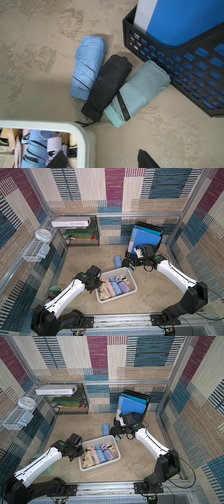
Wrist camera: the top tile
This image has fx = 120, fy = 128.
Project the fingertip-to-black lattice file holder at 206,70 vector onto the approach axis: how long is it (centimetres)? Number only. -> 10.8
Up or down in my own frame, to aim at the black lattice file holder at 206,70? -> up
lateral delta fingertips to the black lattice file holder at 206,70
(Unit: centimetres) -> right 15.6
